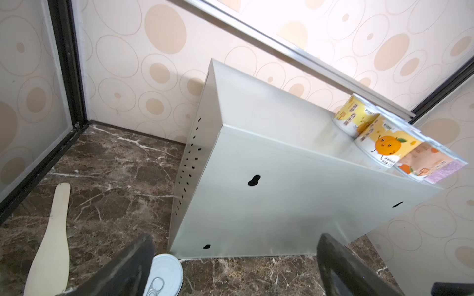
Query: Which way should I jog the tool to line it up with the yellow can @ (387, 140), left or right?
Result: right
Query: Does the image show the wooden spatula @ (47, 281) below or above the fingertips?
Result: below
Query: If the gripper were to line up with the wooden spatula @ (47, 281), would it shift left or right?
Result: left
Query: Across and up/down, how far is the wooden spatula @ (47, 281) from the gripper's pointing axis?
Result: 312 millimeters left; 222 millimeters down
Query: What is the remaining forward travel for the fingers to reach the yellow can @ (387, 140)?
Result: approx. 196 millimeters
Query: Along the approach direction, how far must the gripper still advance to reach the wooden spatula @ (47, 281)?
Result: approx. 96 millimeters
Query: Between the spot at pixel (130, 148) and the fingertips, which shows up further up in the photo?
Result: the spot at pixel (130, 148)
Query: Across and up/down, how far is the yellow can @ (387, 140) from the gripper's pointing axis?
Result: 267 millimeters right; 29 millimeters down
